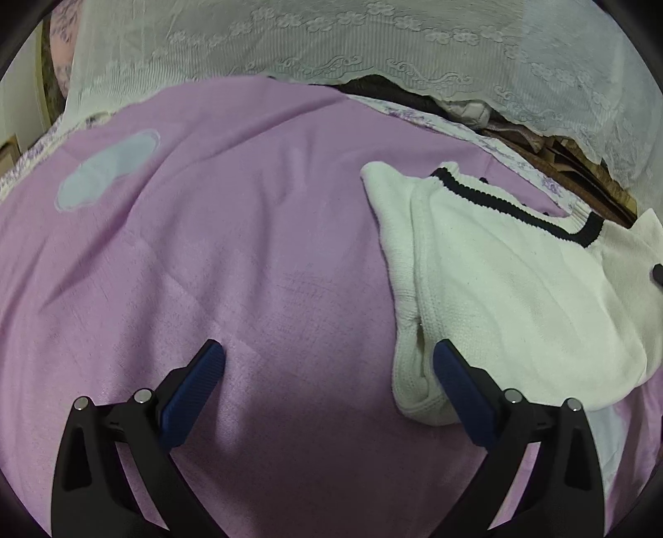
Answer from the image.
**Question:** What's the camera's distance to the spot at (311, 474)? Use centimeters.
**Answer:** Around 8.3 centimeters.

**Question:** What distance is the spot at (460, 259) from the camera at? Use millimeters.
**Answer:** It's about 155 millimeters away.

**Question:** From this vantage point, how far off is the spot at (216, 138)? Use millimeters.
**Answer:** 213 millimeters.

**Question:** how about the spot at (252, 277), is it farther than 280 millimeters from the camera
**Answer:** nope

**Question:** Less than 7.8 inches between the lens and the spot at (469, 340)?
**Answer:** yep

